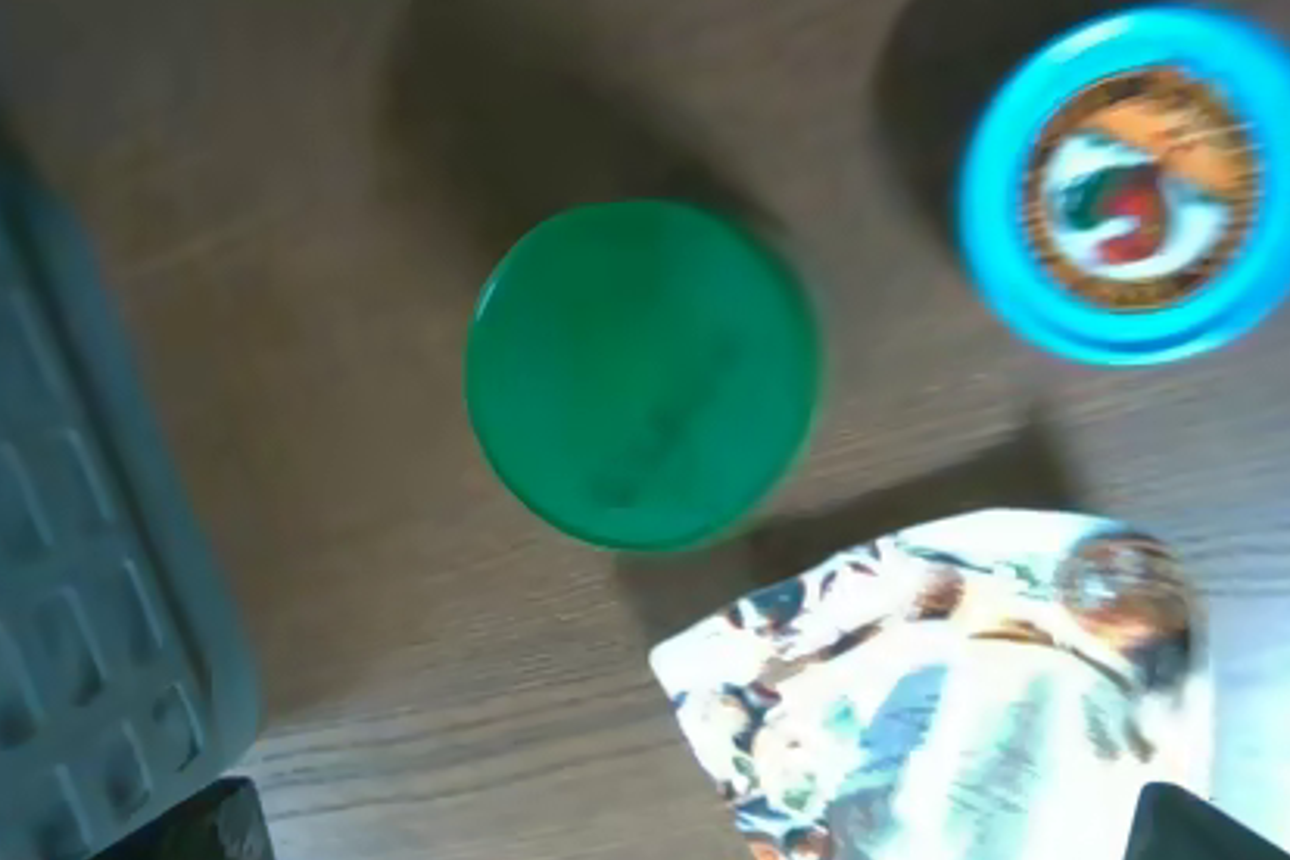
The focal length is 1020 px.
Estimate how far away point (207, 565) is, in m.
0.30
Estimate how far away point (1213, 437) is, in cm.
25.0
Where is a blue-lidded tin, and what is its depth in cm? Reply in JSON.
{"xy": [1151, 172], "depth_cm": 21.1}
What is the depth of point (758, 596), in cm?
26.1
